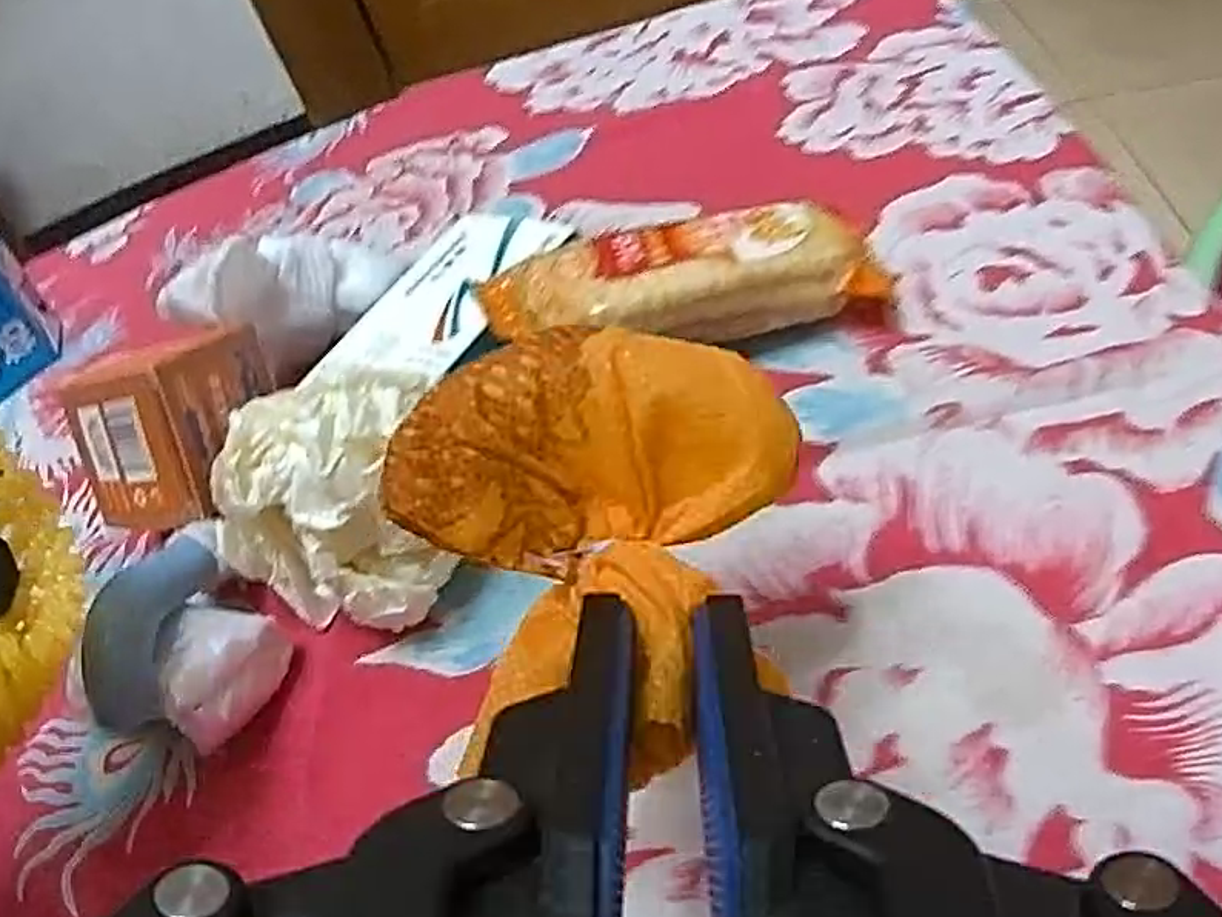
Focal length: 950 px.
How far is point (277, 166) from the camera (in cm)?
46.2
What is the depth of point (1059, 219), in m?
0.248
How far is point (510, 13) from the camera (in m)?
1.937
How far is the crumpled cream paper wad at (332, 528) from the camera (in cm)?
21.3
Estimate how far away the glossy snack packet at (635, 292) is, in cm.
24.4
